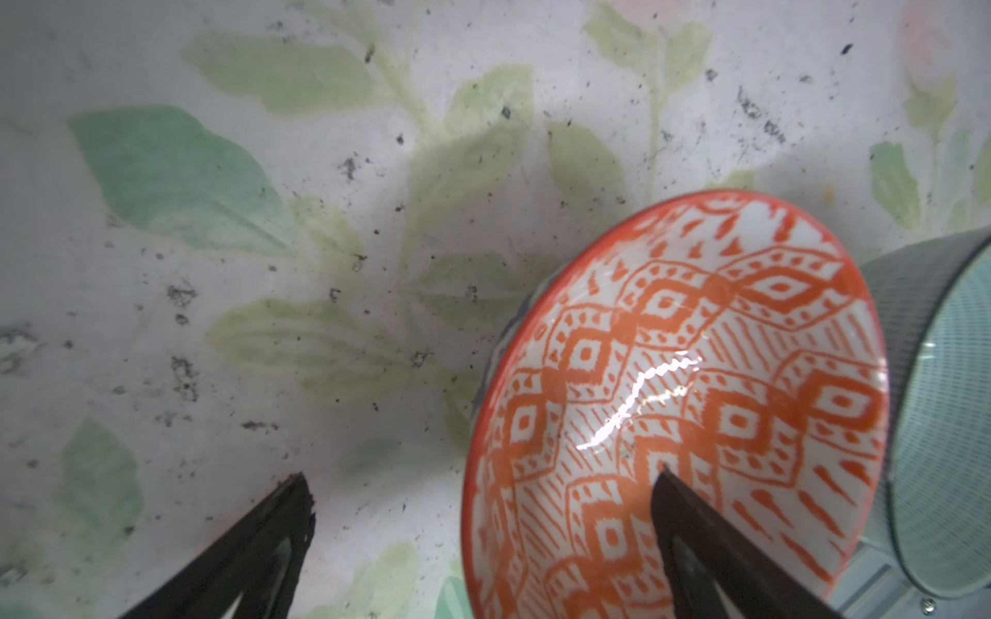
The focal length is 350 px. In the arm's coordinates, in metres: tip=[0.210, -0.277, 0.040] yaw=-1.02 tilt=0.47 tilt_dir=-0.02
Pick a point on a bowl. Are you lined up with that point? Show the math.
Bowl: pixel (693, 353)
Where the gripper would land: (459, 449)
Offset right in the image ≈ 0.076 m
Offset up in the image ≈ 0.031 m
Image right, in the arm's axes = (cos(yaw), sin(yaw)) = (cos(-1.02), sin(-1.02)) = (0.523, -0.852)
Image up, in the arm's axes = (-sin(yaw), cos(yaw)) = (0.852, 0.523)
Move = offset right × image right + offset up × image up = 0.076 × (0.523, -0.852) + 0.031 × (0.852, 0.523) = (0.066, -0.049) m
New position = tip + move = (0.210, -0.277) + (0.066, -0.049) = (0.276, -0.326) m
Distance to move = √(0.066² + (-0.049)²) = 0.082 m
Lined up (within 0.02 m)? 0.082 ≥ 0.02, so no
